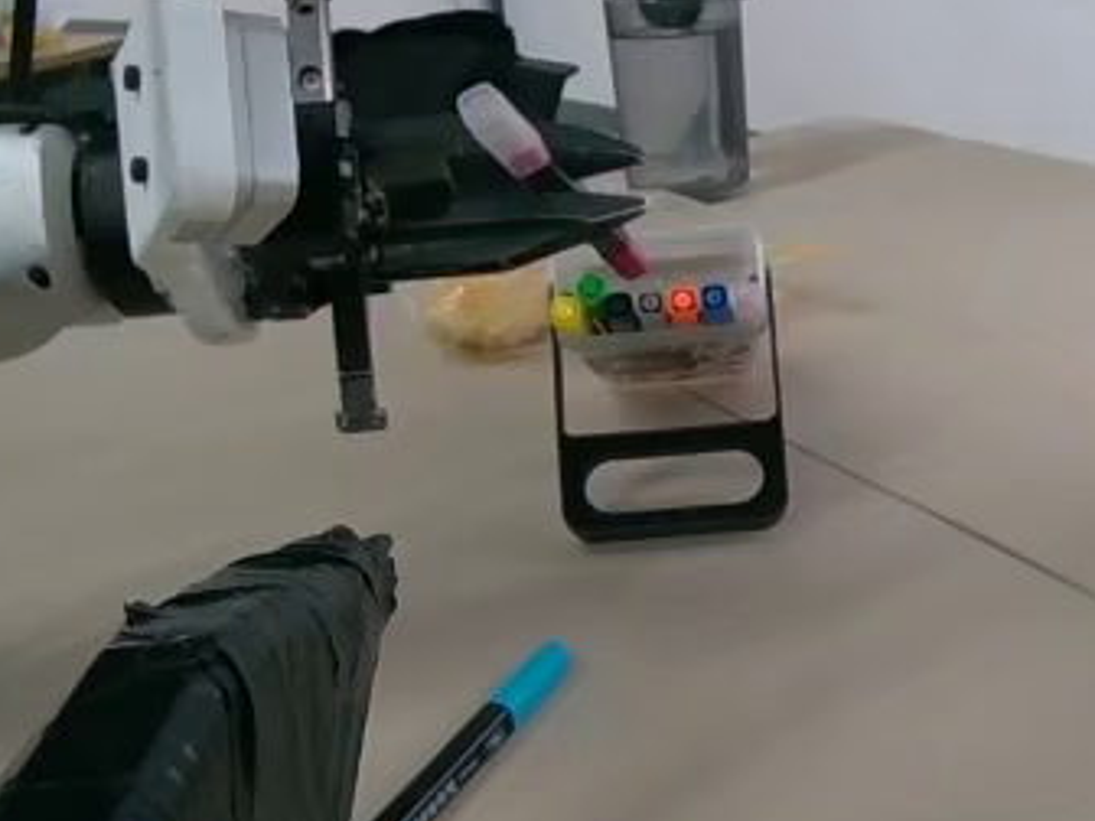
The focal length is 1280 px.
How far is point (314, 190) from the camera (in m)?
0.304
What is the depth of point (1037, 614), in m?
0.366
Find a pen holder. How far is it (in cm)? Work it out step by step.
Location: (686, 330)
Endpoints: (655, 236), (679, 535)
Size in the image = sqrt((679 - 655)^2 + (535 - 236)^2) = 300 px
Actual size ≈ 10.0 cm
Distance = focal length * actual size / size in the image = 1280 * 10.0 / 300 = 42.7 cm
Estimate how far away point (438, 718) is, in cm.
35.3
